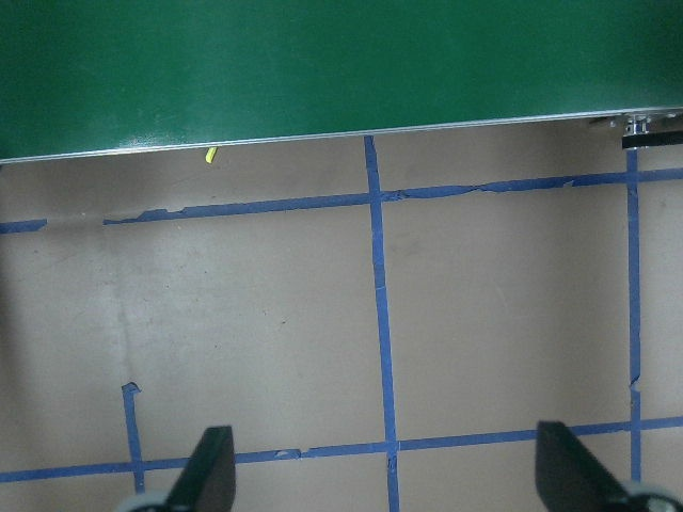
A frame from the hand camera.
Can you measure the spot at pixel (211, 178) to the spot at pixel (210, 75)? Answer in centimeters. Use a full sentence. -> The estimated distance from the spot at pixel (210, 75) to the spot at pixel (211, 178) is 10.7 cm.
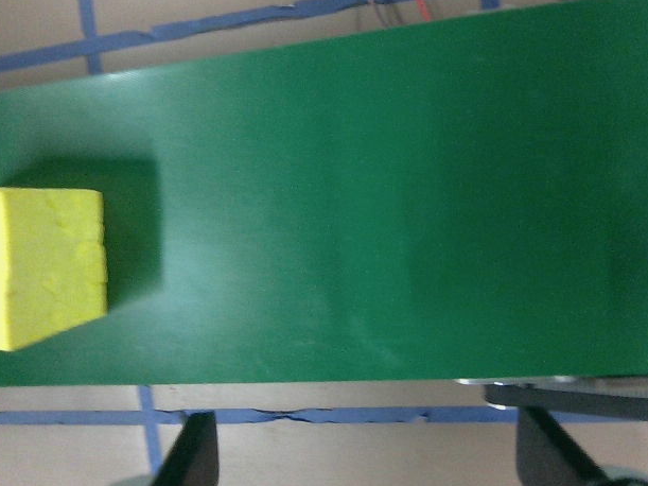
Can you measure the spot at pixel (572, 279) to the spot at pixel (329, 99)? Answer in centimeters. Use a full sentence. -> The estimated distance from the spot at pixel (329, 99) to the spot at pixel (572, 279) is 12.7 cm.
